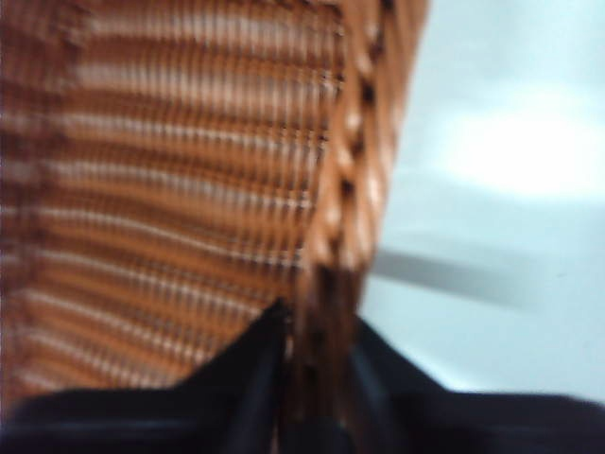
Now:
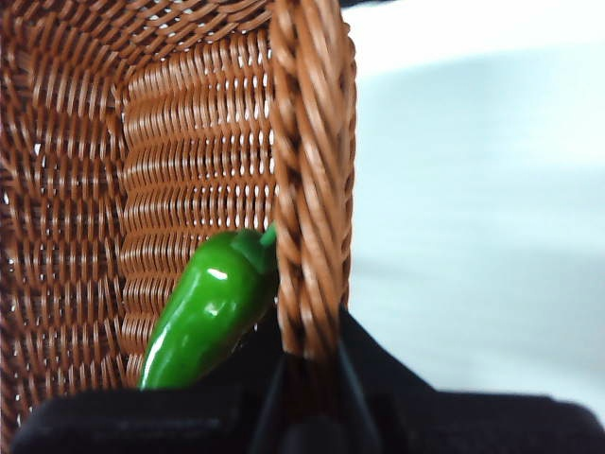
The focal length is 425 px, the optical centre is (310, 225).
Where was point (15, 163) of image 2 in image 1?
out of view
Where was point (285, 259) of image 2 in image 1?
moved
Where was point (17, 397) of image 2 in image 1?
out of view
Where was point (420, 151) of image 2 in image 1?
out of view
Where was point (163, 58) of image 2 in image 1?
out of view
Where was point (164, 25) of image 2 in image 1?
out of view
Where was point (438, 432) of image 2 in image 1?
on the gripper
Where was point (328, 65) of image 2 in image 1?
moved
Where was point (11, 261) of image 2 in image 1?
out of view
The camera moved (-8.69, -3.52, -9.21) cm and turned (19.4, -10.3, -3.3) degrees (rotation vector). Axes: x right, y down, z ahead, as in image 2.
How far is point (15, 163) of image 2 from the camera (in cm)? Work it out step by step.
Match in image 1: out of view, so can't triangulate
Depth ≈ 22.3 cm
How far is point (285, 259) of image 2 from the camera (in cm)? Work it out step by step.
Match in image 1: it moved, so can't triangulate
Depth ≈ 9.9 cm
